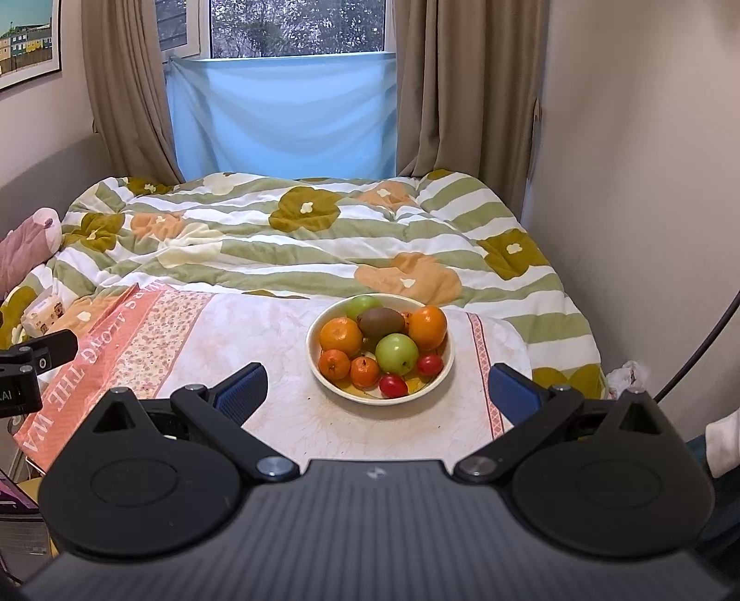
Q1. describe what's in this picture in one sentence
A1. A black gripper faces a bowl of mixed fruit on a white cloth, with a bed in a striped floral cover and a window behind it.

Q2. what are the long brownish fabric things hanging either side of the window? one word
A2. Curtains

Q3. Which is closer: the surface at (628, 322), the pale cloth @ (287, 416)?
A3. The pale cloth @ (287, 416).

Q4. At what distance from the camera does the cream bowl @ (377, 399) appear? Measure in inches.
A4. Around 15.1 in.

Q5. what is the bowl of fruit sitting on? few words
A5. a white cloth

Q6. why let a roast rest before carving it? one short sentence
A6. Resting helps the meat hold on to its juices when it's cut.

